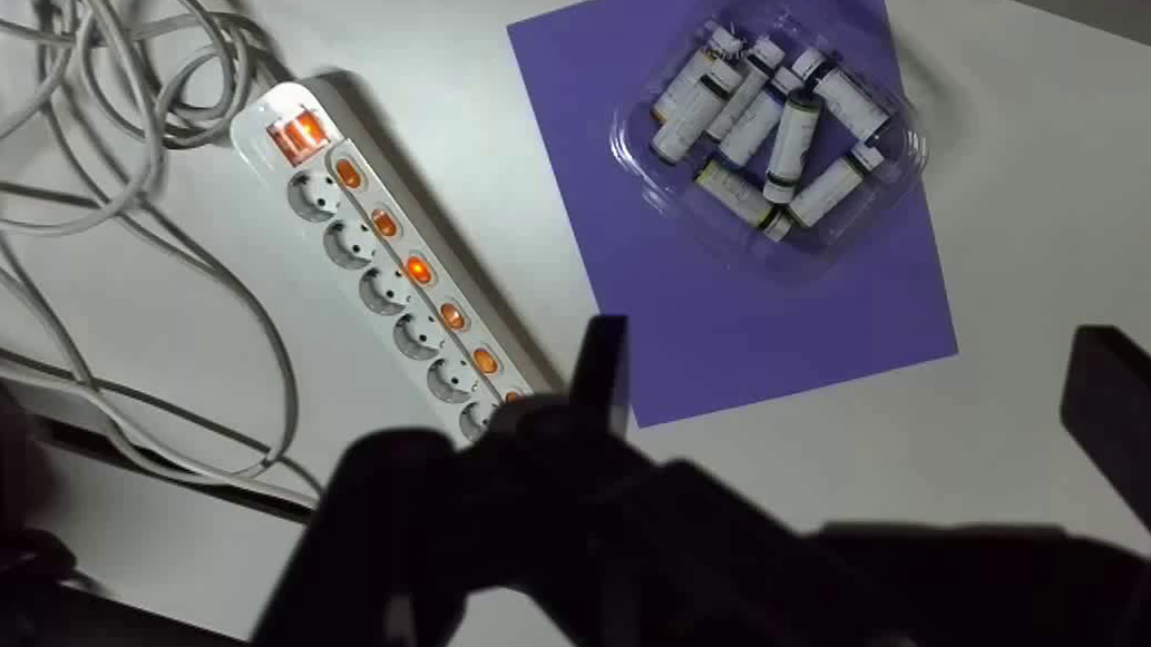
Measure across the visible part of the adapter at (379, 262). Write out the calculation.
Physical size ≈ 8.6 cm
Edge pixels: (341, 291), (433, 223)
Size in the image = sqrt((433 - 341)^2 + (291 - 223)^2) = 114 px
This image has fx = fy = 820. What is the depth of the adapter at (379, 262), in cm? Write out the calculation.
Distance from the camera = focal length * physical size / size in the image = 820 * 8.6 / 114 = 61.9 cm
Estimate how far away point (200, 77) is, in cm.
60.6
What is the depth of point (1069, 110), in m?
0.577
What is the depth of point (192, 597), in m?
0.743
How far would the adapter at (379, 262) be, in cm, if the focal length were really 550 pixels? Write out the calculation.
Distance from the camera = focal length * physical size / size in the image = 550 * 8.6 / 114 = 41.5 cm
